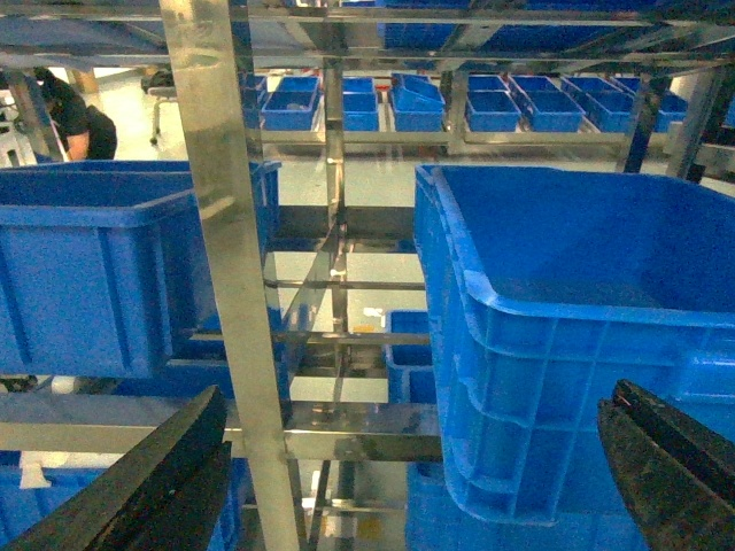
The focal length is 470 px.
**from the fingertips, is the crate near (574, 346) under 400 millimeters away
Write 1 for yes and 0 for no.**
1

